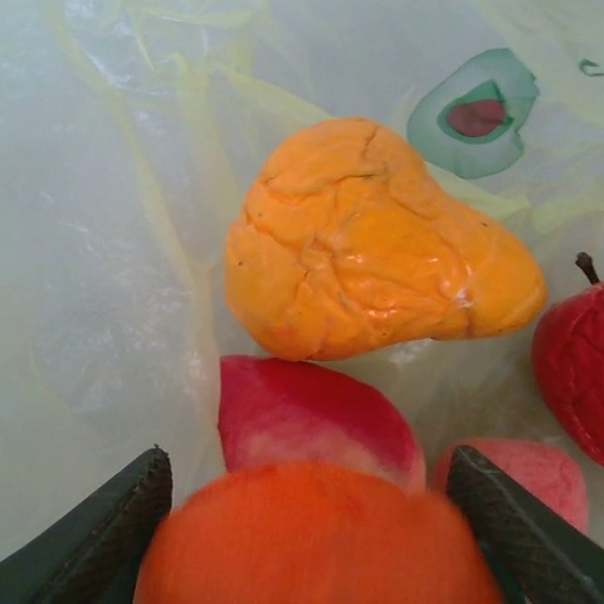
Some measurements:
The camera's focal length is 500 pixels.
Seen from the reverse side of a transparent slide of this photo, which side of the pink fruit at x=530, y=472 is the lumpy yellow-orange fruit at x=366, y=240 on: right or left?
Options: left | right
right
Cutting the print down the middle and keeping only the right piece, would you still have most of the pink fruit at x=530, y=472?
Options: no | yes
yes
If y coordinates were measured upward from the bottom edge of the photo, which of the lumpy yellow-orange fruit at x=366, y=240 or the red-and-pink fruit at x=310, y=422 would have the larger y?
Options: the red-and-pink fruit | the lumpy yellow-orange fruit
the lumpy yellow-orange fruit
